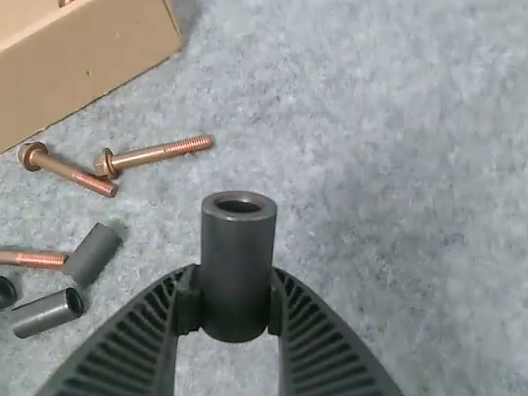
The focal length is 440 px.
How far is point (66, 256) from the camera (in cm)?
26.7
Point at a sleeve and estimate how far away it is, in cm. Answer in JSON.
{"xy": [237, 256], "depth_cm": 11.5}
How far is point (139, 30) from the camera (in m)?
0.297
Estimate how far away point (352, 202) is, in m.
0.254
